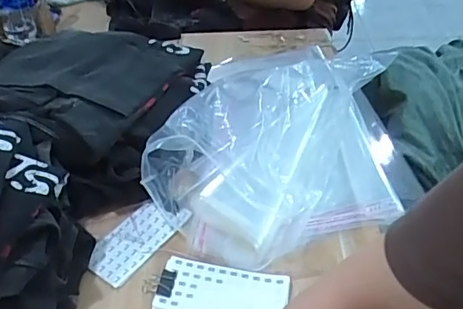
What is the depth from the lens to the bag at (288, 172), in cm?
68.1
